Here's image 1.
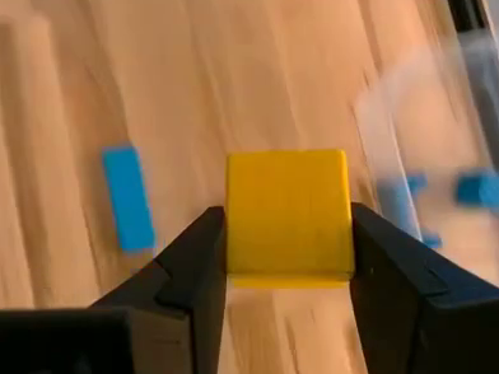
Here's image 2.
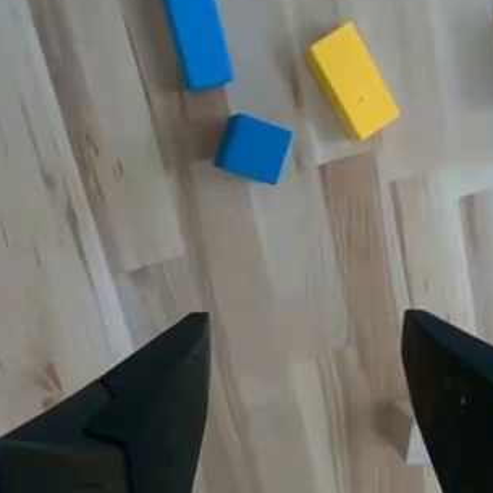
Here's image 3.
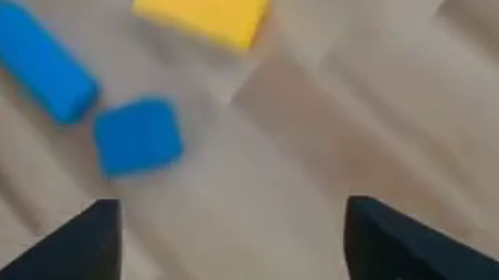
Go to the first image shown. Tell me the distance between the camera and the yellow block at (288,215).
I'd say 3.7 in.

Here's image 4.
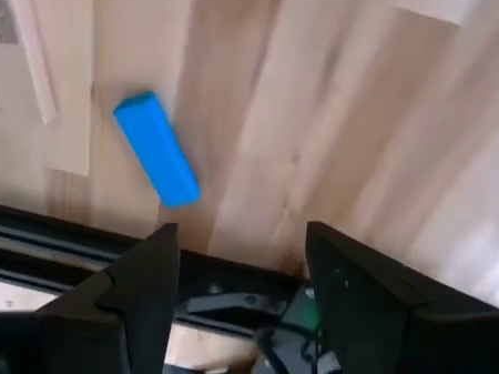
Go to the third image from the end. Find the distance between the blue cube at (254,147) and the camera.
10.9 in, roughly.

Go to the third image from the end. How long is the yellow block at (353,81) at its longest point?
2.4 in.

